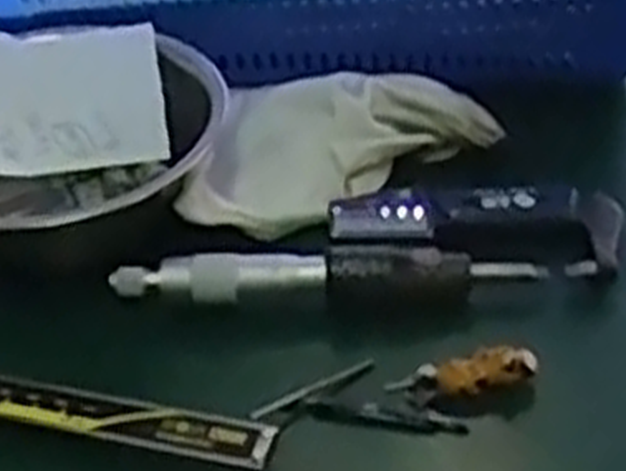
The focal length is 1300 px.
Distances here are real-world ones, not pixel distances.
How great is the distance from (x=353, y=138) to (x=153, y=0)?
0.107 meters

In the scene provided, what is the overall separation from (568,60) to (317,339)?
0.569 ft

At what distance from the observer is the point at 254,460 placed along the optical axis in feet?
1.301

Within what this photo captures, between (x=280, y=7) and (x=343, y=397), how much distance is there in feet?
0.589

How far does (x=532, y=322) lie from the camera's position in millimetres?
451

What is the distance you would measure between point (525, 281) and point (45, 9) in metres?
0.236

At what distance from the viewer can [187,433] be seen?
410mm

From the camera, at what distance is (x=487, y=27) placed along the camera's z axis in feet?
1.741

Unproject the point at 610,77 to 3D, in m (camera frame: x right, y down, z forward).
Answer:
(0.127, -0.068, 0.548)

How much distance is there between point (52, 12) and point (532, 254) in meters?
0.231

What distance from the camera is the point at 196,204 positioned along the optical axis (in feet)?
1.569

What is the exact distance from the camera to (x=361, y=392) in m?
0.432

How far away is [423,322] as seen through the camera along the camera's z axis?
456mm

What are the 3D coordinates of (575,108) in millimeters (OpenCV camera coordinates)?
(112, -54, 546)

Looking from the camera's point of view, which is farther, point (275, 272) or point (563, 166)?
point (563, 166)

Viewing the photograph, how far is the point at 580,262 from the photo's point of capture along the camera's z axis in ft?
1.514

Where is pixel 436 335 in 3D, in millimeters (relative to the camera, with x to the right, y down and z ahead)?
(43, 35, 455)

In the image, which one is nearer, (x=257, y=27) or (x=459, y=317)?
(x=459, y=317)

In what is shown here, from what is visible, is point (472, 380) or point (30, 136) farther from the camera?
point (30, 136)

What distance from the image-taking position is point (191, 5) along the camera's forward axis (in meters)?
0.537

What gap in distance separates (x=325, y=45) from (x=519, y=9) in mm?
83
